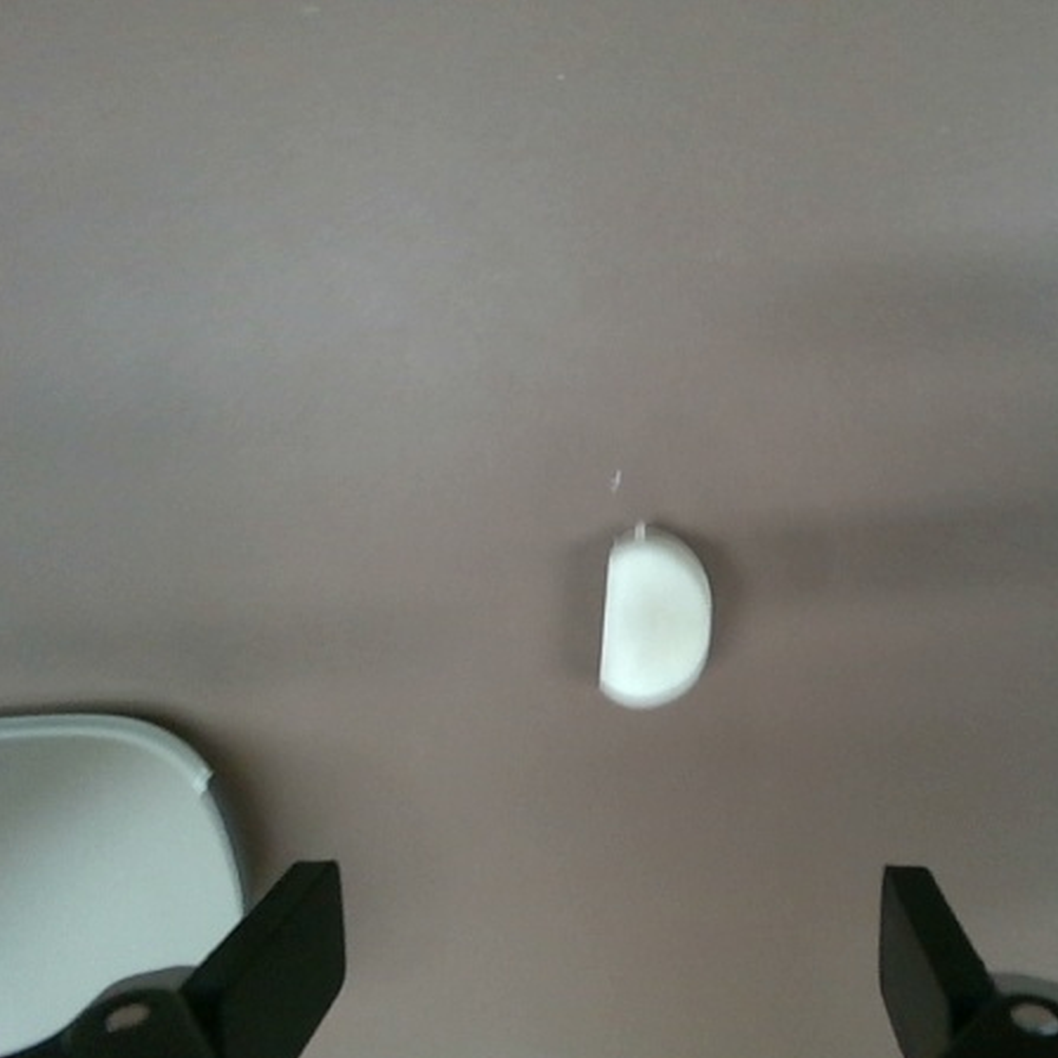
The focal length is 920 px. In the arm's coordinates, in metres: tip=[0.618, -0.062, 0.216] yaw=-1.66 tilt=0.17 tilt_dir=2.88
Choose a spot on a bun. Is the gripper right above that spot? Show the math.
Bun: pixel (655, 619)
Where the gripper would land: (654, 614)
Gap right in the picture ≈ 0.000 m
Gap up in the picture ≈ -0.002 m
Picture right, in the arm's axes = (cos(yaw), sin(yaw)) = (cos(-1.66), sin(-1.66)) = (-0.089, -0.996)
Picture up, in the arm's axes = (-sin(yaw), cos(yaw)) = (0.996, -0.089)
Move = gap right × picture right + gap up × picture up = 0.000 × (-0.089, -0.996) + (-0.002) × (0.996, -0.089) = (-0.002, 0.000) m
Goal = tip + move = (0.618, -0.062) + (-0.002, 0.000) = (0.616, -0.062) m
Distance to move = √((-0.002)² + 0.000²) = 0.002 m
Lined up (within 0.02 m)? 0.002 < 0.02, so yes
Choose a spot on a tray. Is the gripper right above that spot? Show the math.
Tray: pixel (48, 860)
Where the gripper would land: (654, 614)
Gap right in the picture ≈ -0.244 m
Gap up in the picture ≈ -0.094 m
Picture right, in the arm's axes = (cos(yaw), sin(yaw)) = (cos(-1.66), sin(-1.66)) = (-0.089, -0.996)
Picture up, in the arm's axes = (-sin(yaw), cos(yaw)) = (0.996, -0.089)
Move = gap right × picture right + gap up × picture up = -0.244 × (-0.089, -0.996) + (-0.094) × (0.996, -0.089) = (-0.072, 0.251) m
Goal = tip + move = (0.618, -0.062) + (-0.072, 0.251) = (0.546, 0.189) m
Distance to move = √((-0.072)² + 0.251²) = 0.261 m
Lined up (within 0.02 m)? 0.261 ≥ 0.02, so no
